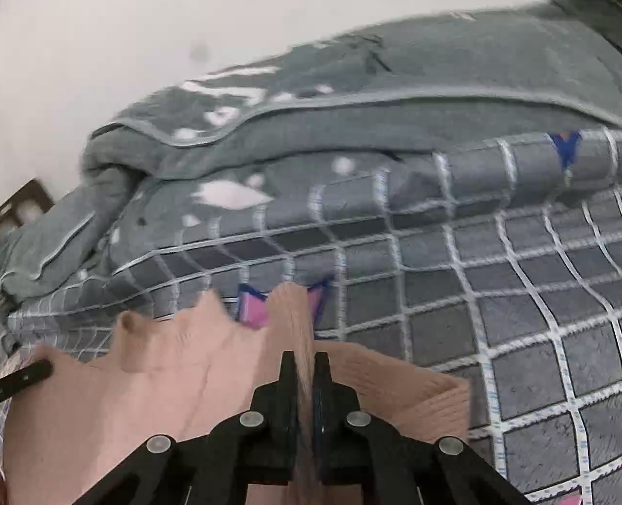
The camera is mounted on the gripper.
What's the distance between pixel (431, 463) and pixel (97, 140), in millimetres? 399
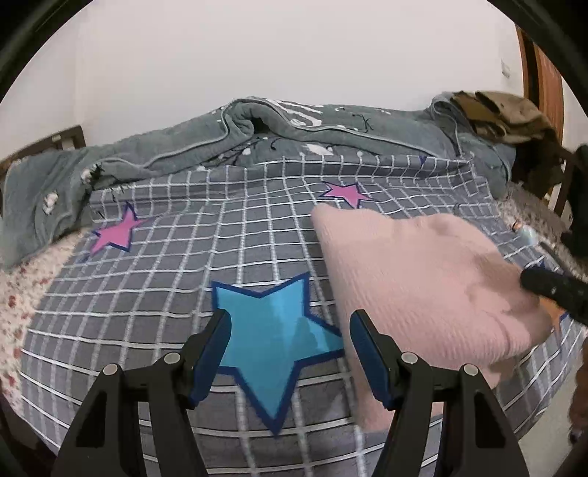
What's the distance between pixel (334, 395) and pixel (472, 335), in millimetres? 111
